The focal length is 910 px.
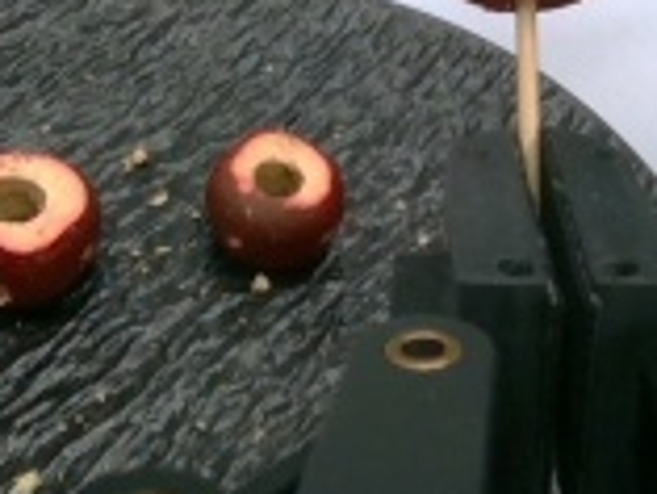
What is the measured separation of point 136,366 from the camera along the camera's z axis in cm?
18.5

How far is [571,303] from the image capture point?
0.261 feet

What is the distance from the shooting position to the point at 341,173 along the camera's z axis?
220mm

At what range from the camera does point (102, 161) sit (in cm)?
21.2

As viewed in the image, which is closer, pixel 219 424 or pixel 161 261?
pixel 219 424

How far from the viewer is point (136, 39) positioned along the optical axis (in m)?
0.229

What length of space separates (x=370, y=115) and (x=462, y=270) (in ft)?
0.505

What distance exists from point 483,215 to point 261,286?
0.116 meters

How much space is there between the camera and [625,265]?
0.076 metres

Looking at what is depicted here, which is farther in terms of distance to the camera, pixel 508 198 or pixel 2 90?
pixel 2 90

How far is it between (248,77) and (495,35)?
0.088 meters

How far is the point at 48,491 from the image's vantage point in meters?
0.168

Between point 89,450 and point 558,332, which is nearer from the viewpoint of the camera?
point 558,332

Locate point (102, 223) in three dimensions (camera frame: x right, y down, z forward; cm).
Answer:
(-4.5, -0.5, 19.1)

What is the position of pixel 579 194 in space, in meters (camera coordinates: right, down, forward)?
(0.025, -0.005, 0.087)

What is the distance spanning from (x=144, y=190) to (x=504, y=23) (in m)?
0.134

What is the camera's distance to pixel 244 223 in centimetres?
19.3

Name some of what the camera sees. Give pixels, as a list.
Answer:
- thin wooden skewer (525, 85)
